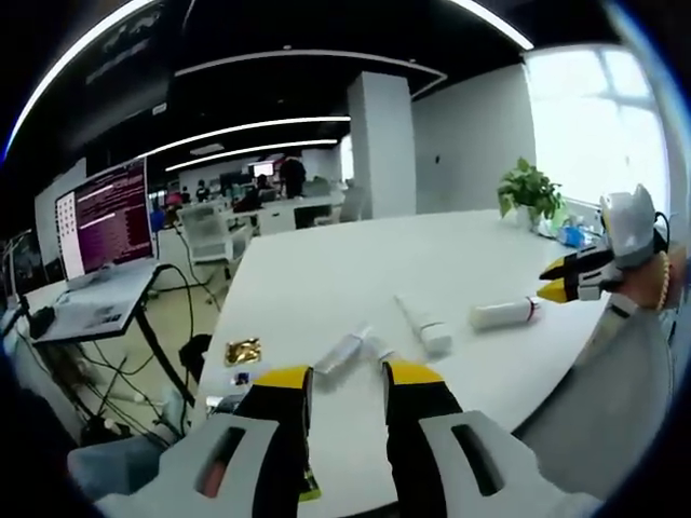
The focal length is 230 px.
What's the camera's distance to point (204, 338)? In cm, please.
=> 101.5
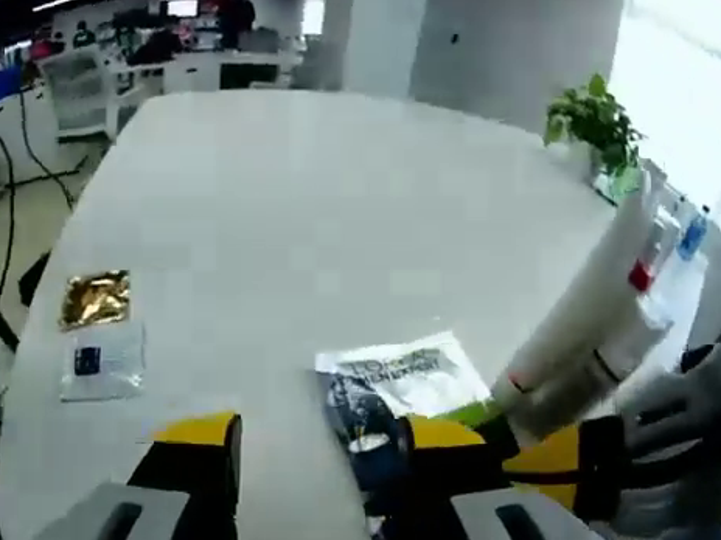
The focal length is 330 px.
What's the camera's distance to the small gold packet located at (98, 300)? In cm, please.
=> 20.0
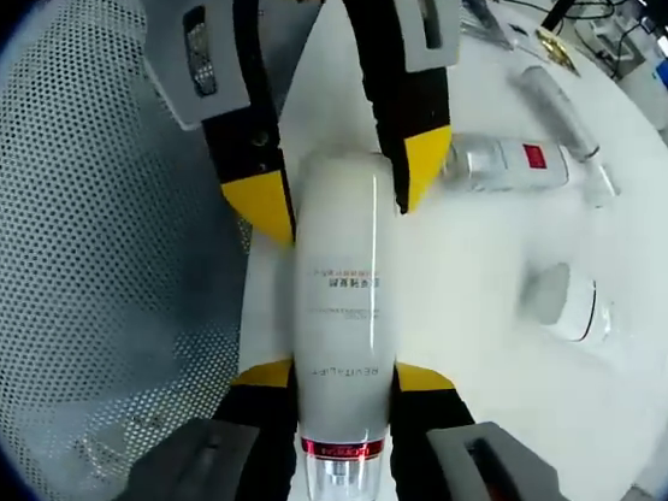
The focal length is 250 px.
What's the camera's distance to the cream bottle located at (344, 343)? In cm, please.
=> 8.4
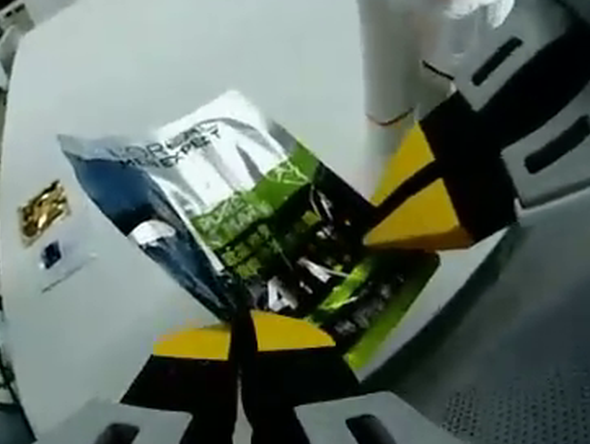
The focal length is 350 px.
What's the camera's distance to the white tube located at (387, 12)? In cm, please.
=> 15.7
